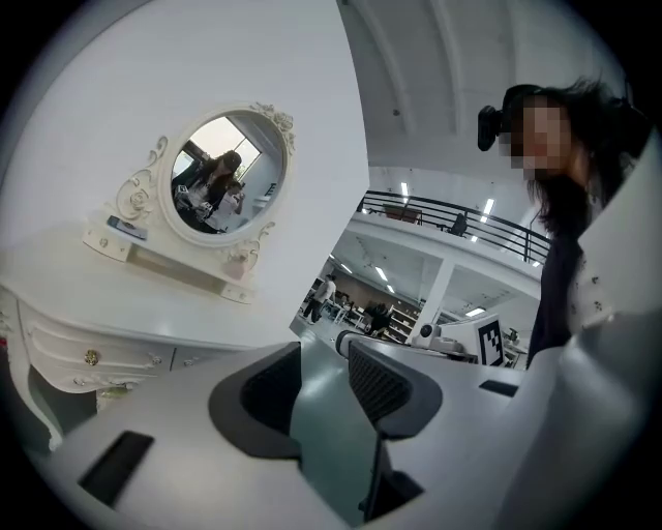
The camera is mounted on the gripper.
the surface at column 404, row 232 z-depth - 2.979 m
more distant: the surface at column 341, row 147 or the surface at column 215, row 136 - The surface at column 341, row 147
the surface at column 427, row 158 depth - 3.693 m
the surface at column 227, row 183 or the surface at column 442, row 236 in front - The surface at column 227, row 183
depth at the surface at column 204, row 217 - 0.543 m
line length the surface at column 227, row 183 to the surface at column 215, row 136 - 0.208 m
